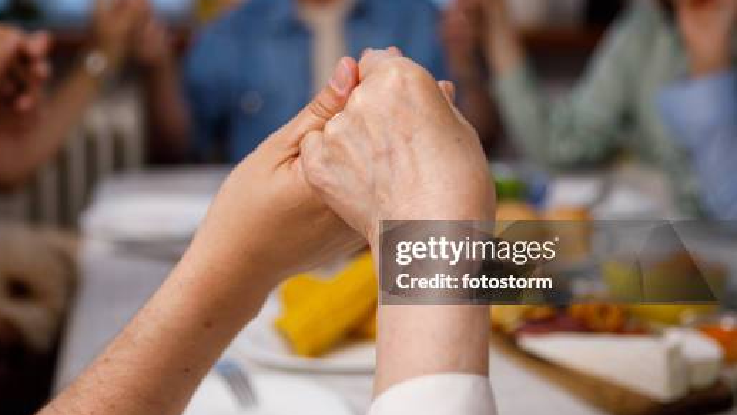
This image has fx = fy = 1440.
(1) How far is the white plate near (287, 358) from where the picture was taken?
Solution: Roughly 5.7 feet.
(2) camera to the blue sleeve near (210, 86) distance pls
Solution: Roughly 10.2 feet.
